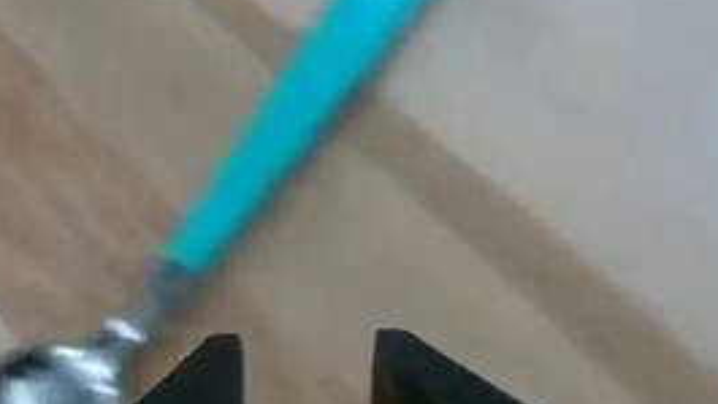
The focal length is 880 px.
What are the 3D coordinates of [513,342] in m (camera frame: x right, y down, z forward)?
(0.033, 0.031, 0.196)

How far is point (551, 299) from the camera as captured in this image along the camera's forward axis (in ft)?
0.66

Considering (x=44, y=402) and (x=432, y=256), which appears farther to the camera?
(x=432, y=256)

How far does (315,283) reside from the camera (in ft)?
0.66

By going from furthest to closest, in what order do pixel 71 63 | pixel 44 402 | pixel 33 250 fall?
pixel 71 63 → pixel 33 250 → pixel 44 402

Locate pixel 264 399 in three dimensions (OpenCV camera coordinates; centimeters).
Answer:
(-2.1, 4.3, 18.8)

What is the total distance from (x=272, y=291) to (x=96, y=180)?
5.4 centimetres

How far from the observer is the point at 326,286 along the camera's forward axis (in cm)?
20.2

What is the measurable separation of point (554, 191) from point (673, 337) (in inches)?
1.65

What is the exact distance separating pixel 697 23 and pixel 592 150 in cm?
5.0

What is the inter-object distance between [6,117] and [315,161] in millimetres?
83

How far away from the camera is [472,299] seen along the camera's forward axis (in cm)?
20.1

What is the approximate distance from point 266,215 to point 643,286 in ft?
0.28

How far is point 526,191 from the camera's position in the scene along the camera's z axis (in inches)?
8.46

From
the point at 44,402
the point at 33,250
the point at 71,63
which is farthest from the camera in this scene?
the point at 71,63

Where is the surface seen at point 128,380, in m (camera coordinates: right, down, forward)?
(-0.051, 0.040, 0.189)

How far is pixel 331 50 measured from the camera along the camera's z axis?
22.0 cm

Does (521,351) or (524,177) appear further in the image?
(524,177)

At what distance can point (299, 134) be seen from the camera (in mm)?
210

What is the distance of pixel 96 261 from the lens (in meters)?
0.20

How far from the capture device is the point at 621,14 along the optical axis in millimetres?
241

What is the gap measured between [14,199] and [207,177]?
49mm

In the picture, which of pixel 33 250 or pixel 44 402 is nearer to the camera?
pixel 44 402
